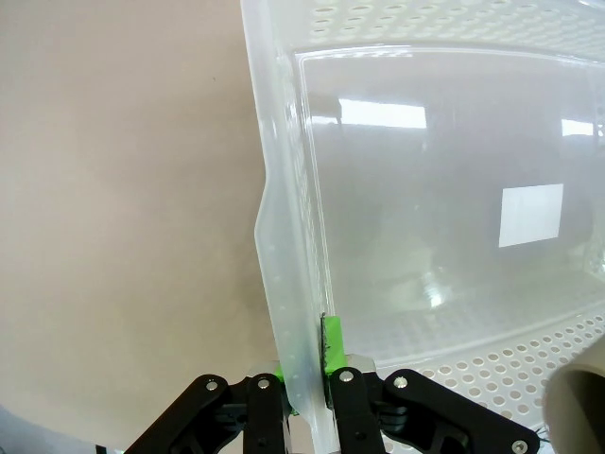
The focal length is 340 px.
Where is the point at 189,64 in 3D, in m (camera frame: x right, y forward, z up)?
(-0.061, 0.164, 0.090)

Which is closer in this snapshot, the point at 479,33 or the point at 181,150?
the point at 479,33

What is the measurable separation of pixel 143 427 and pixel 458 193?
326 millimetres

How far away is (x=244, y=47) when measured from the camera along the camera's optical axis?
0.161 meters

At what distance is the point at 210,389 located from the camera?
3.59 inches

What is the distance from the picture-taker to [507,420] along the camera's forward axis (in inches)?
2.62

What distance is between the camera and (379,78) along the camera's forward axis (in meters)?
0.166

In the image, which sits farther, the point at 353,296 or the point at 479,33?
the point at 353,296

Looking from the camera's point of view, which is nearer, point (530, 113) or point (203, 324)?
point (530, 113)

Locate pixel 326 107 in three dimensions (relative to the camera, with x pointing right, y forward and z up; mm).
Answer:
(13, 171, 65)

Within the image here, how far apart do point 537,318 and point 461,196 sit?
0.125 meters

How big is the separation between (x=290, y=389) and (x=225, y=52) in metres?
0.162

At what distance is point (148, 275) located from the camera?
0.205 m

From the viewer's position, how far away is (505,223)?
0.191 m

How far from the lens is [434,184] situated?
0.184m

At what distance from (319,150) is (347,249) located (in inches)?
2.27

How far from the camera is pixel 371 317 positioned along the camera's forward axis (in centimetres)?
21.2
